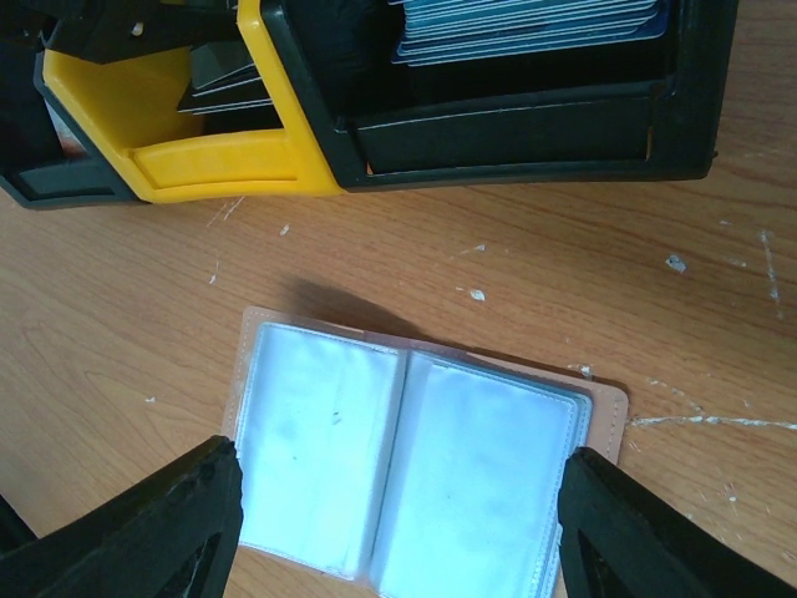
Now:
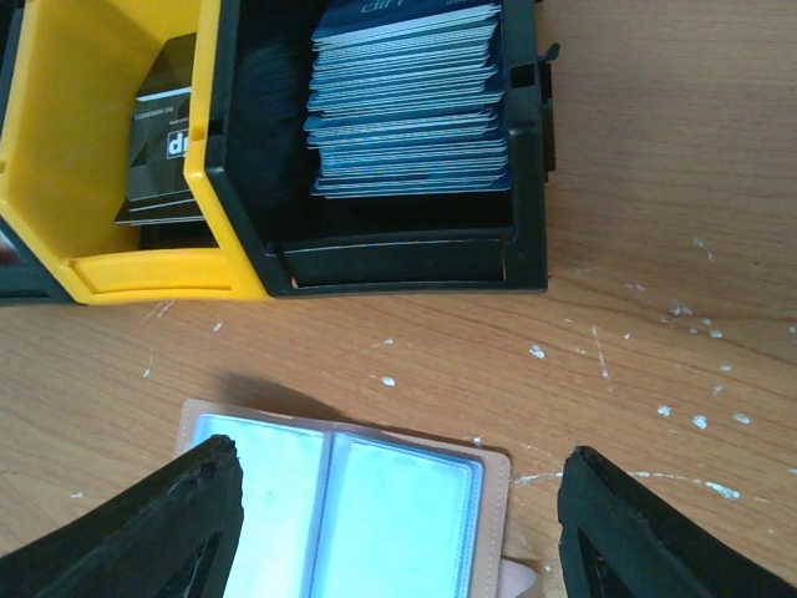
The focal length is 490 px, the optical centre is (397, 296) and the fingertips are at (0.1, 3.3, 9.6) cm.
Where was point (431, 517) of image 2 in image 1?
[523, 456]
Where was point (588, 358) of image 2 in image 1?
[750, 272]
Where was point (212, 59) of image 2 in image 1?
out of view
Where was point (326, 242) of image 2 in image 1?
[410, 114]
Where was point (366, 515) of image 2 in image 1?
[445, 446]
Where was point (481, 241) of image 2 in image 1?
[619, 101]
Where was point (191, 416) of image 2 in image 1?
[252, 325]
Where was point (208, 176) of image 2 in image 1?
[265, 23]
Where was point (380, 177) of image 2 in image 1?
[480, 33]
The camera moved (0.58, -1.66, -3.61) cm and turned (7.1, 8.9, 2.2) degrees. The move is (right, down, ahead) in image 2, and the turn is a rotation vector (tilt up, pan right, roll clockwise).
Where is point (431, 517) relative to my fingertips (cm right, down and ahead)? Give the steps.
Same point in image 1: (523, 456)
Lens distortion: small
Corrected for the turn = (523, 456) rotated by (-7.1, -8.9, -2.2) degrees = (456, 517)
Disparity in x = 456 - 431 = 25 px
Pixels from centre = 456 - 397 = 59 px
Depth = (focal length · move right - pixels from centre · move ahead) / disparity = (490 · 0.58 - 59 · (-3.61)) / 25 = (284.2 - (-212.99)) / 25 = 497.19 / 25 = 19.9 cm
Right of the camera = (x - centre x) · depth / focal length = (431 - 397) · 19.9 / 490 = 1.4 cm
Down from the camera = (y - centre y) · depth / focal length = (517 - 296) · 19.9 / 490 = 9.0 cm
Offset = (right, down, depth) - fingertips = (1.4, 9.0, 19.9) - (0.1, 3.3, 9.6) = (1.3, 5.7, 10.3) cm
Between the fingers? no
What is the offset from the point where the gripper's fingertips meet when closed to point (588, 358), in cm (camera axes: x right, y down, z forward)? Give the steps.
Same point in image 1: (750, 272)
Lens distortion: small
Corrected for the turn = (750, 272) rotated by (-7.1, -8.9, -2.2) degrees = (645, 321)
Disparity in x = 645 - 588 = 57 px
Pixels from centre = 645 - 397 = 248 px
Depth = (focal length · move right - pixels from centre · move ahead) / disparity = (490 · 0.58 - 248 · (-3.61)) / 57 = (284.2 - (-895.28)) / 57 = 1179.48 / 57 = 20.7 cm
Right of the camera = (x - centre x) · depth / focal length = (588 - 397) · 20.7 / 490 = 8.1 cm
Down from the camera = (y - centre y) · depth / focal length = (358 - 296) · 20.7 / 490 = 2.6 cm
Offset = (right, down, depth) - fingertips = (8.1, 2.6, 20.7) - (0.1, 3.3, 9.6) = (8.0, -0.7, 11.1) cm
Between the fingers? no
